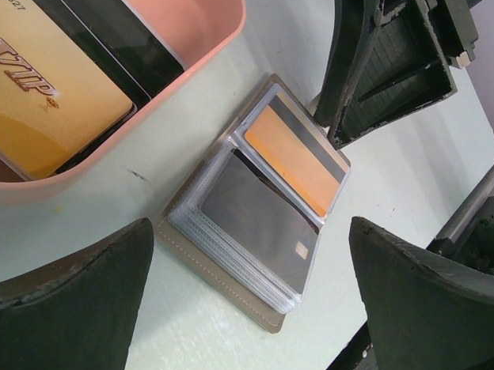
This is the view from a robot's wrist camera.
1. The yellow-orange credit card seen at (9, 77), relative to the gripper: left side or right side?
(A) left
(B) right
A
2. Advance the TCP 7.2 centimetres along its approach direction: would it remain short of the yellow-orange credit card seen at (9, 77)?
(A) No
(B) Yes
A
